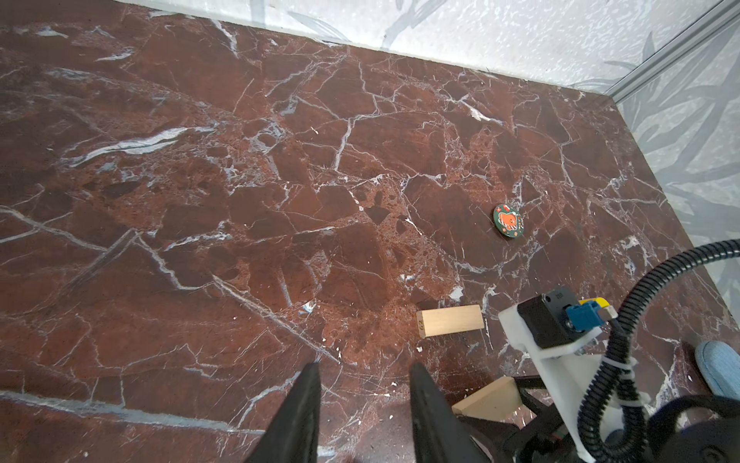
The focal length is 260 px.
Q1. Tell me how much farther the gripper must advance to line up with the round badge located at (x=509, y=221). Give it in millimetres.
A1. 270 mm

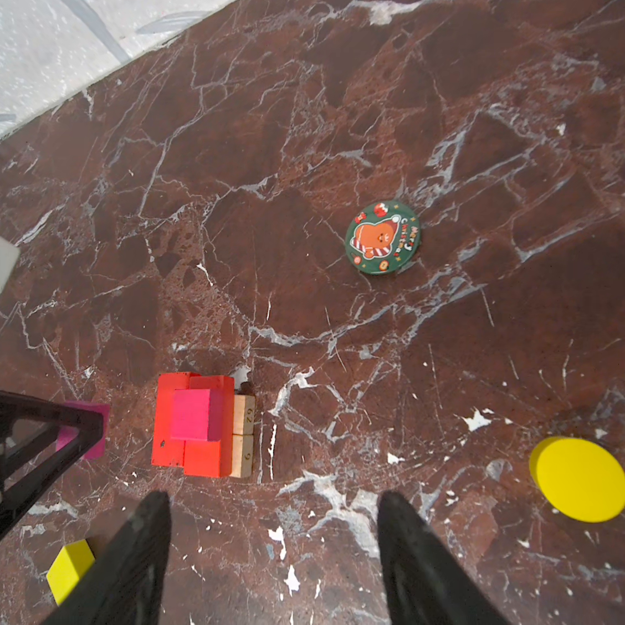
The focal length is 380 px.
Q2. Tell me how much farther the gripper must advance to line up with the round green badge located at (x=383, y=237). Give it in millimetres.
A2. 174 mm

